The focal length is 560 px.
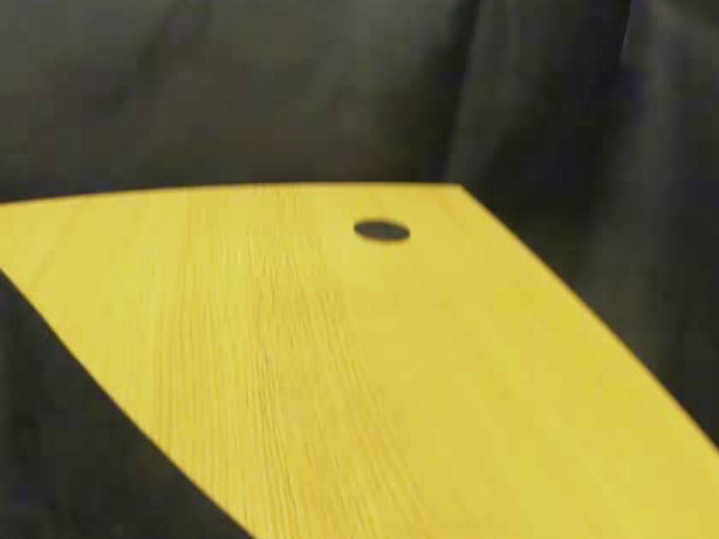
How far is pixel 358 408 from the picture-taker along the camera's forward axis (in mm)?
290

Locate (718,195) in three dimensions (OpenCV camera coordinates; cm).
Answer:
(47.5, -14.0, 64.9)

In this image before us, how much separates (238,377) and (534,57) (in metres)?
0.622

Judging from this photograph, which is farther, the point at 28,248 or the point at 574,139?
the point at 574,139

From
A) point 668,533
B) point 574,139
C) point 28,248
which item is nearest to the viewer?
point 668,533

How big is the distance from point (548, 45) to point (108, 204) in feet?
1.919

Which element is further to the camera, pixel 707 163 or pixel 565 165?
pixel 565 165

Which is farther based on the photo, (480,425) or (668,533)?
(480,425)

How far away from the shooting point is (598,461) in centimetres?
27.3

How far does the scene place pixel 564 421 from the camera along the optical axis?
0.989ft

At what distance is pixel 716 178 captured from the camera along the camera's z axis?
0.647 m

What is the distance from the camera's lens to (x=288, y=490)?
0.230 meters

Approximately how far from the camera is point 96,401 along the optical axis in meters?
0.274

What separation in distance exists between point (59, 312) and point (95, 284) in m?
0.046

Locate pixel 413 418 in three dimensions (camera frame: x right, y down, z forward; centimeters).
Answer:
(2.9, 8.8, 28.8)

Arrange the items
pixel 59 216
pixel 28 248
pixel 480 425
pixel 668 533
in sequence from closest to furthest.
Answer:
pixel 668 533 → pixel 480 425 → pixel 28 248 → pixel 59 216

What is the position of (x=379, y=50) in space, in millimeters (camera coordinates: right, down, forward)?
(25, -305, 639)

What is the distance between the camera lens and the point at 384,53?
64.2 cm

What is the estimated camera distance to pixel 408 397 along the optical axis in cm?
30.4

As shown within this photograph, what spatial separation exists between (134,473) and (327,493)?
92 mm

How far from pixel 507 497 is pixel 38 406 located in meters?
0.253

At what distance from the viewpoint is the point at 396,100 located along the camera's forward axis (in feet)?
2.200

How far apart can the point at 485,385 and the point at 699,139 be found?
0.593m
